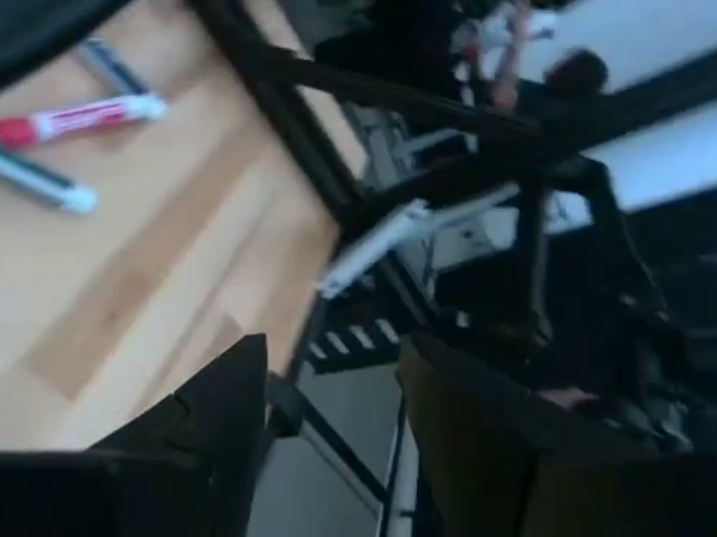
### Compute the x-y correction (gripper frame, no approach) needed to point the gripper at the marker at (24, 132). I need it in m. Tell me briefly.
Go 0.172 metres left and 0.037 metres up.

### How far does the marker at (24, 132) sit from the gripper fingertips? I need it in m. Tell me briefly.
It measures 0.267 metres.

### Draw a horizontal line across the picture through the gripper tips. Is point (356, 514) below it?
Yes.

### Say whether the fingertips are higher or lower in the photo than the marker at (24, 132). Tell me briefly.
In the photo, the fingertips appear lower than the marker at (24, 132).

